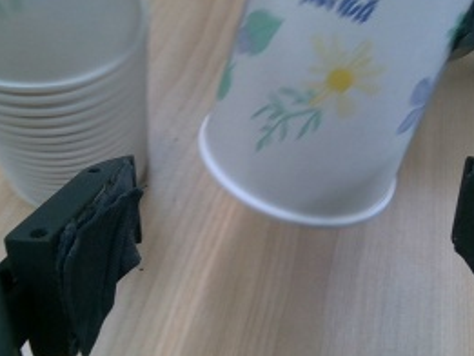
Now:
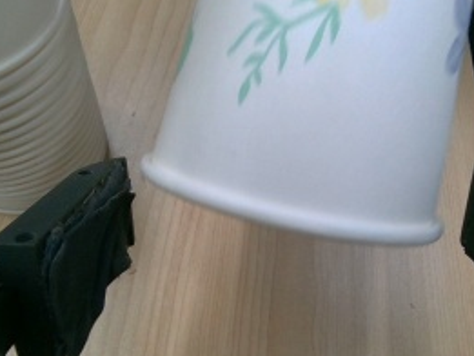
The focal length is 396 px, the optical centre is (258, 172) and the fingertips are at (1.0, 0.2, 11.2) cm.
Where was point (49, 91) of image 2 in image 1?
[112, 106]
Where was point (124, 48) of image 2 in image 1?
[178, 79]
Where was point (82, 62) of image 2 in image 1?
[144, 87]
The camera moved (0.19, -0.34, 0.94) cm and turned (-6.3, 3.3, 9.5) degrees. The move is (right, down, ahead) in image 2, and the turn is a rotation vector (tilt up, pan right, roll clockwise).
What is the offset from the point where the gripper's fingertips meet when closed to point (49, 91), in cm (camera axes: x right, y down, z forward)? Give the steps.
Same point in image 1: (112, 106)
Lens distortion: small
Without the rotation = (112, 106) rotated by (6.3, -3.3, -9.5) degrees = (69, 87)
Parallax in x = 69 − 49 = 20 px
Pixels from centre = 69 − 258 = -189 px
Depth = (focal length × move right − pixels from centre × move ahead) ÷ parallax = (396 × 0.19 − (-189) × 0.94) ÷ 20 = (75.24 − (-177.66)) ÷ 20 = 252.9 ÷ 20 = 12.6 cm
Right of the camera = (x − centre x) × depth ÷ focal length = (49 − 258) × 12.6 ÷ 396 = -6.7 cm
Down from the camera = (y − centre y) × depth ÷ focal length = (91 − 172) × 12.6 ÷ 396 = -2.6 cm
From the fingertips = (right, down, depth) − fingertips = (-6.7, -2.6, 12.6) − (1.0, 0.2, 11.2) = (-7.7, -2.8, 1.4) cm
Between the fingers? no
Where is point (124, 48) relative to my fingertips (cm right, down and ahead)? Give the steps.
Same point in image 1: (178, 79)
Lens distortion: small
Without the rotation = (178, 79) rotated by (6.3, -3.3, -9.5) degrees = (132, 47)
Parallax in x = 132 − 124 = 8 px, too small to triangulate
Depth by eye ≈ 23.5 cm
Right of the camera = (x − centre x) × depth ÷ focal length = (124 − 258) × 23.5 ÷ 396 = -8.0 cm
Down from the camera = (y − centre y) × depth ÷ focal length = (48 − 172) × 23.5 ÷ 396 = -7.4 cm
From the fingertips = (right, down, depth) − fingertips = (-8.0, -7.4, 23.5) − (1.0, 0.2, 11.2) = (-9.0, -7.6, 12.3) cm
Between the fingers? no
